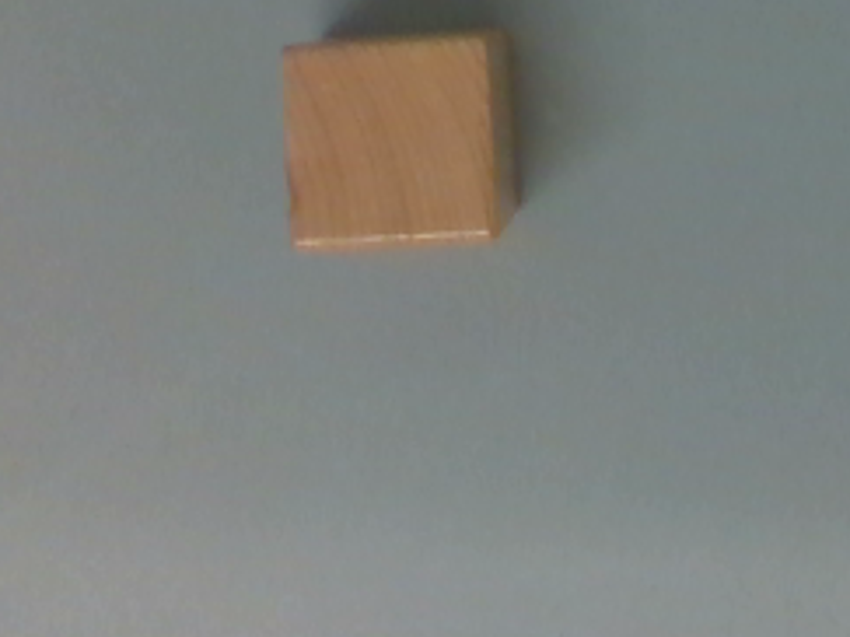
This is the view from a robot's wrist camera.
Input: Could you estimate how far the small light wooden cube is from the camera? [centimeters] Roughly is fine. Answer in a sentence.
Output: It's roughly 45 centimetres from the lens.
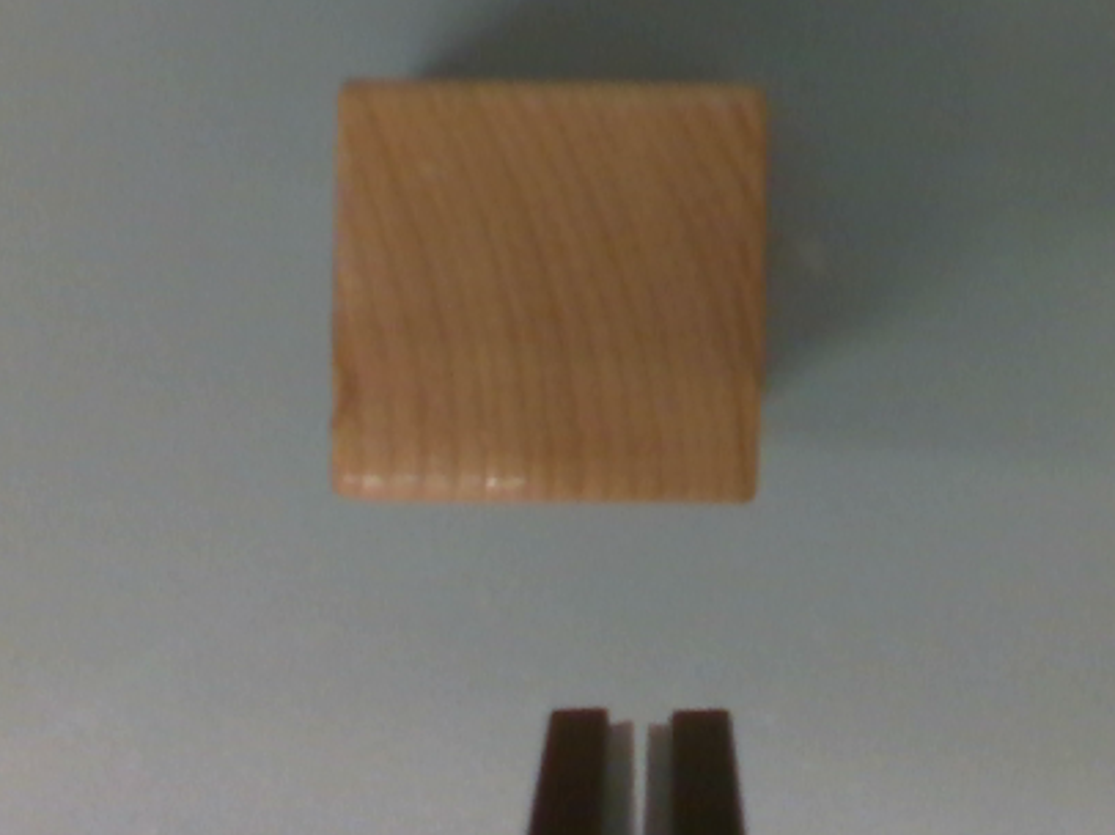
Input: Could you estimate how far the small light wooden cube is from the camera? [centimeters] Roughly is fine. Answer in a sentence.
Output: It's roughly 17 centimetres from the lens.
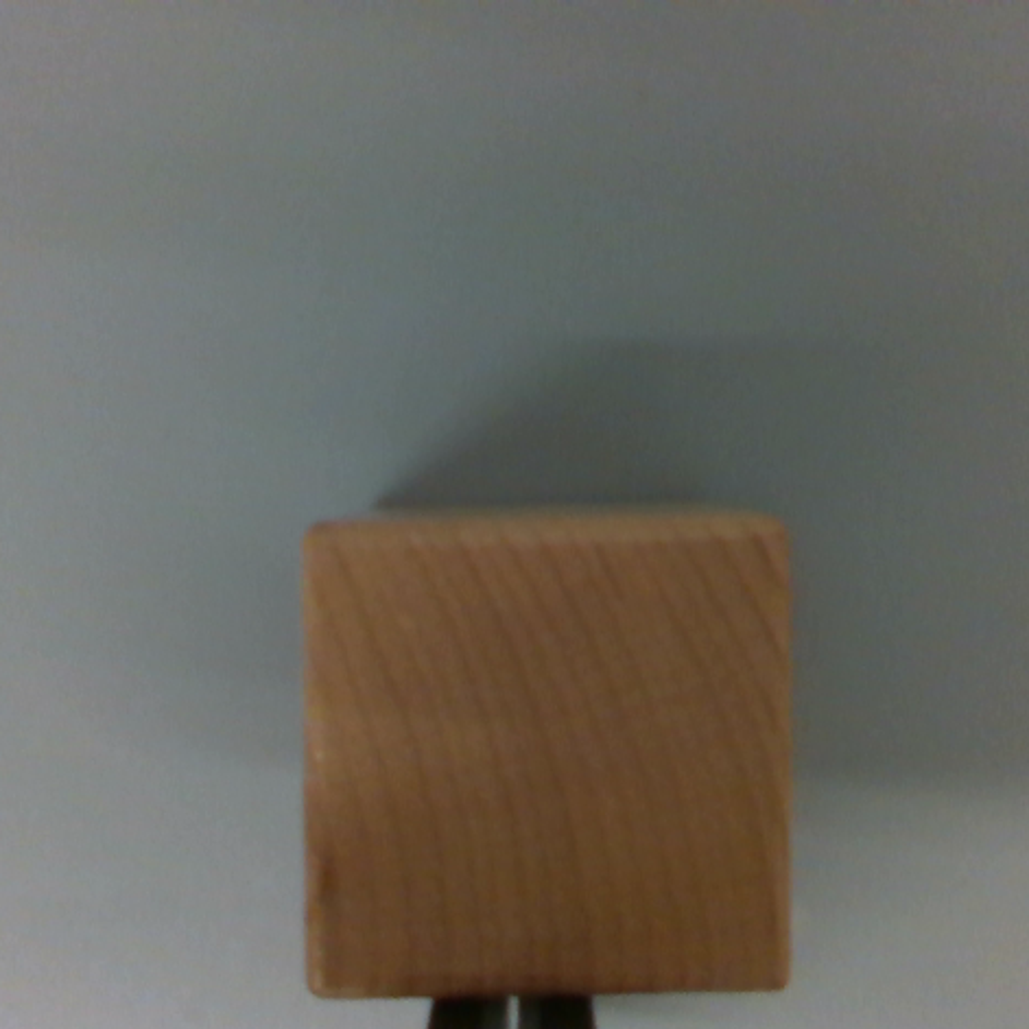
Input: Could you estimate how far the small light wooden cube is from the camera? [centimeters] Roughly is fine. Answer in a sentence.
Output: It's roughly 11 centimetres from the lens.
